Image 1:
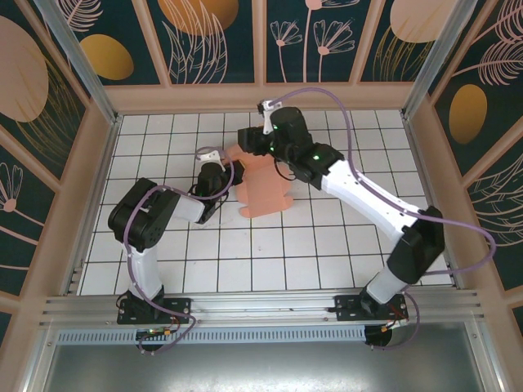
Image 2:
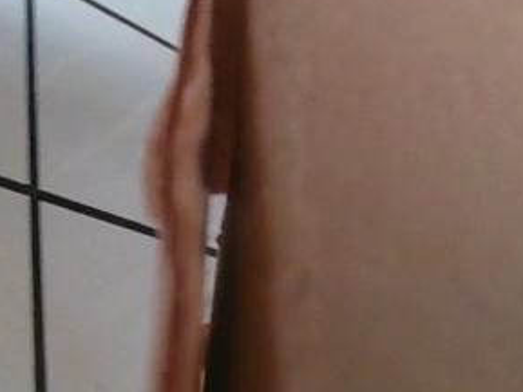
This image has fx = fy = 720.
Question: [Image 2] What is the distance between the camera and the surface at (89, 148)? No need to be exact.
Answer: approximately 23 centimeters

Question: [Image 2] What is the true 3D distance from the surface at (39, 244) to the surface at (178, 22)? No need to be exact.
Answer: approximately 16 centimeters

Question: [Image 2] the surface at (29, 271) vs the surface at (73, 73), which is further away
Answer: the surface at (73, 73)

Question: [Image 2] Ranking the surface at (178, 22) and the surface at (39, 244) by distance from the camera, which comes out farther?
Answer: the surface at (178, 22)

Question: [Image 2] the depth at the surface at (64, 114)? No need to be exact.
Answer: approximately 23 centimeters

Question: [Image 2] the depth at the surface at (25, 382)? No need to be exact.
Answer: approximately 17 centimeters

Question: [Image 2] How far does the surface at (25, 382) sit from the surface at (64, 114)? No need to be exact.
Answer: approximately 10 centimeters

